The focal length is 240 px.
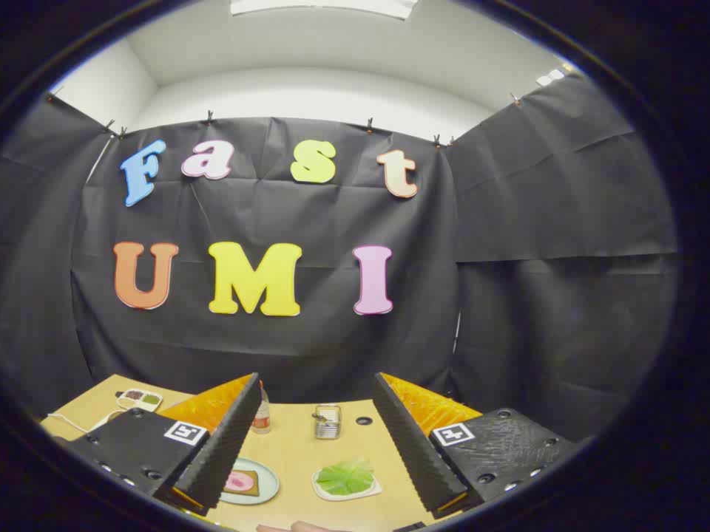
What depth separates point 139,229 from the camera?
640 millimetres

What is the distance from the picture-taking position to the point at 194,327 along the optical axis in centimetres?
71.3

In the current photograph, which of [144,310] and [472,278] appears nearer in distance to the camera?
[144,310]

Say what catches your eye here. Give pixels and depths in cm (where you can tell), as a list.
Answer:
- flat white tray [355,495]
- round pale plate [265,484]
- red cap [260,383]
- wooden table [294,451]
- white cable [72,424]
- small metal toaster [328,421]: 52.6 cm

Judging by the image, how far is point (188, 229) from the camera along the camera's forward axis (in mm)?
729

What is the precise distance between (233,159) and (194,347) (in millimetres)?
877

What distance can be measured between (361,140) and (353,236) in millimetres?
551

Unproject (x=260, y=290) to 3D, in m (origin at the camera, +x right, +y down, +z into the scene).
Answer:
(-0.340, 0.103, 0.813)

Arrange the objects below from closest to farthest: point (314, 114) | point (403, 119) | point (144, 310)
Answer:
point (144, 310)
point (314, 114)
point (403, 119)

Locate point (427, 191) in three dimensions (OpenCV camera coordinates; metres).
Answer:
(0.348, -0.393, 1.025)

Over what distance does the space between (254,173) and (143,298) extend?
0.732 m

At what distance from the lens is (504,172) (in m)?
0.731

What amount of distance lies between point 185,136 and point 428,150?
47.14 inches

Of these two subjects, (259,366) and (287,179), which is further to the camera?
(287,179)

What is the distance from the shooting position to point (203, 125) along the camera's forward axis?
725 mm

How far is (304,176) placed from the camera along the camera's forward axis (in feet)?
2.894

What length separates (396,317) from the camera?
0.947 meters

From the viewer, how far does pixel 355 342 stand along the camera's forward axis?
0.891 metres
